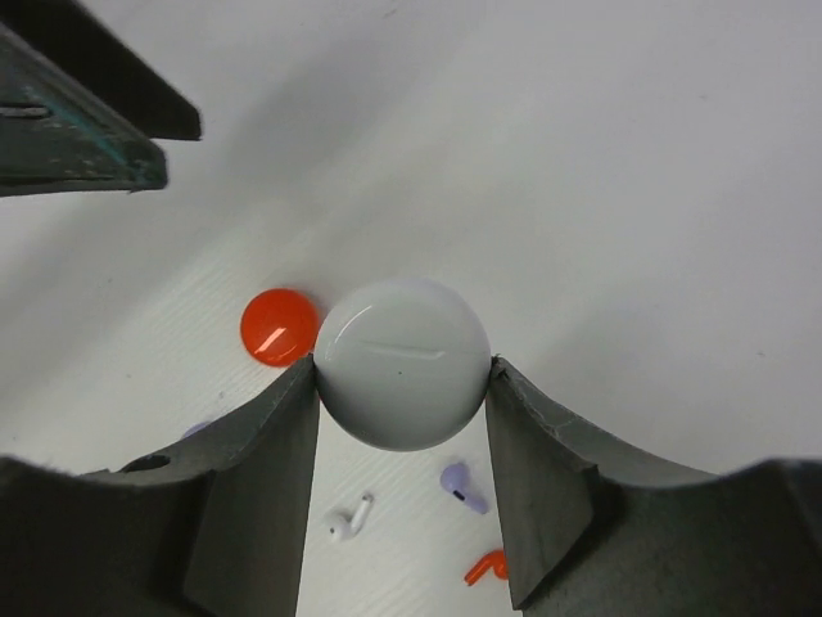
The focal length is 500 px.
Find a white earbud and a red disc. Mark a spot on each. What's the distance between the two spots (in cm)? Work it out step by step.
White earbud: pixel (343, 527), depth ≈ 29.7 cm
Red disc: pixel (280, 320), depth ≈ 30.2 cm
Gap across the image ≈ 12.9 cm
Depth gap = 30.2 - 29.7 = 0.5 cm
Total distance = sqrt(gap across the image^2 + depth gap^2) = sqrt(12.9^2 + 0.5^2) = 12.9 cm
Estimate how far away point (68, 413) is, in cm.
33.4
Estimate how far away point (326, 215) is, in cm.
32.9
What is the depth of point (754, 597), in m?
0.038
